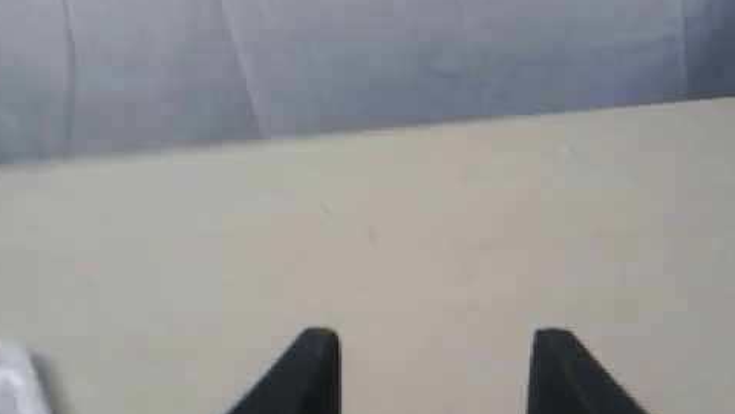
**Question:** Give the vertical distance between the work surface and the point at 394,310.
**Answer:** 0.0cm

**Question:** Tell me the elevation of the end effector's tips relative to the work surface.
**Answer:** 20.2cm

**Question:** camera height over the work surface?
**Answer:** 28.5cm

